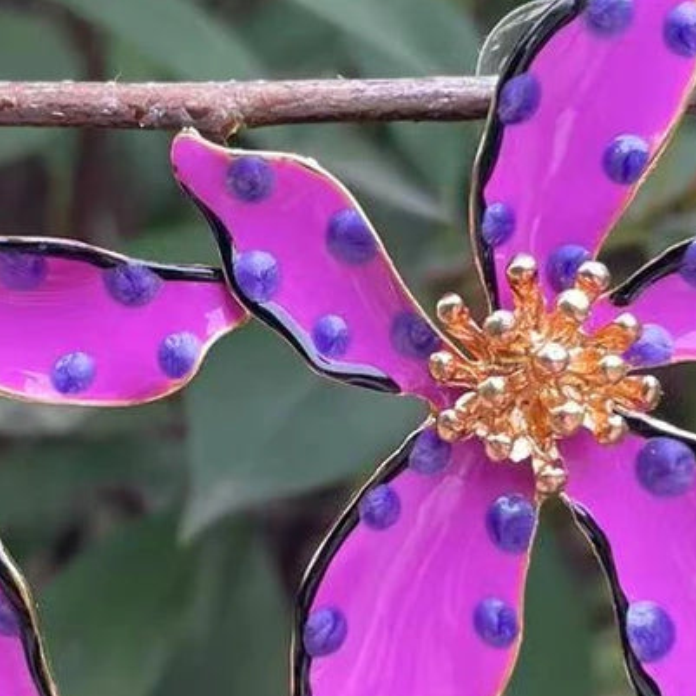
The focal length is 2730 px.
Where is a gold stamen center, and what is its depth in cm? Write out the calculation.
Position in the image: (537, 372)
Endpoints: (439, 384), (648, 374)
Span in the image = sqrt((648 - 439)^2 + (384 - 374)^2) = 209 px
True span: about 1.5 cm
Depth = focal length * true span / span in the image = 2730 * 1.5 / 209 = 19.6 cm
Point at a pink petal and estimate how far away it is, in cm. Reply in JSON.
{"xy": [32, 316], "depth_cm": 19.4}
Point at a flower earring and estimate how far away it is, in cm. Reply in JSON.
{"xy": [585, 407], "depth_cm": 19.4}
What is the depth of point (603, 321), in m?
0.193
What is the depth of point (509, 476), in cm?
20.0
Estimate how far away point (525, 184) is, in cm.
19.1
